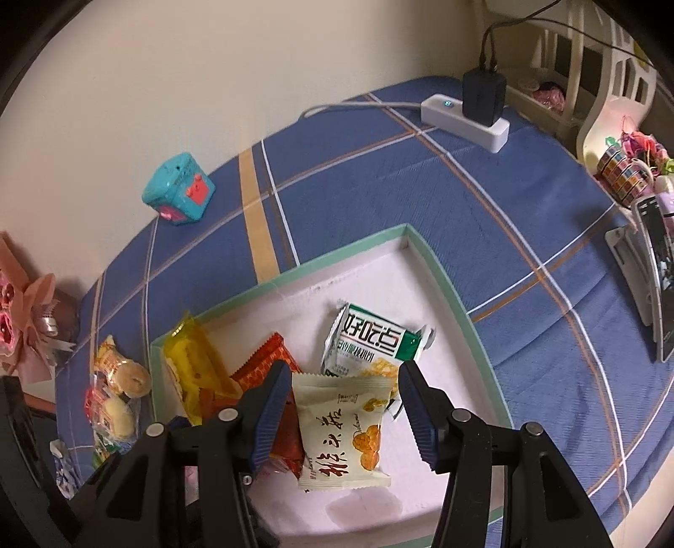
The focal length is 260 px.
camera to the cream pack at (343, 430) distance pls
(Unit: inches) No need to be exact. It's 6 inches away.
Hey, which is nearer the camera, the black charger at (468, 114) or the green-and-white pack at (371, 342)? It's the green-and-white pack.
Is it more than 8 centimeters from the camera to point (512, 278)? Yes.
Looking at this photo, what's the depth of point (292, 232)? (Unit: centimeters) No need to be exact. Around 26 centimeters.
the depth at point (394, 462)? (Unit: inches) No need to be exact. Somewhere near 6 inches.
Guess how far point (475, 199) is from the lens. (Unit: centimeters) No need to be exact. 22 centimeters, roughly.
